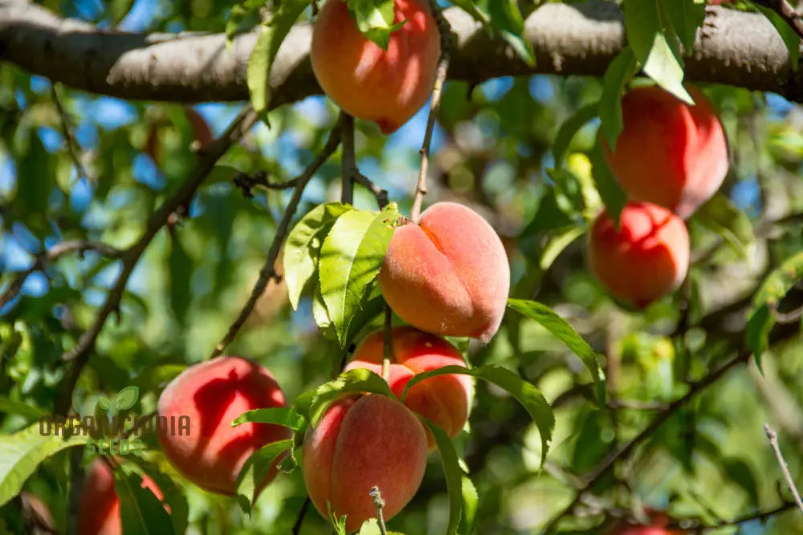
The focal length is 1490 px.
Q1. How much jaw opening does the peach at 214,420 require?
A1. 7.0 cm

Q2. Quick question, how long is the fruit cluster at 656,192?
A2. 14.2 cm

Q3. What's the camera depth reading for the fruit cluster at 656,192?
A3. 93.7 cm

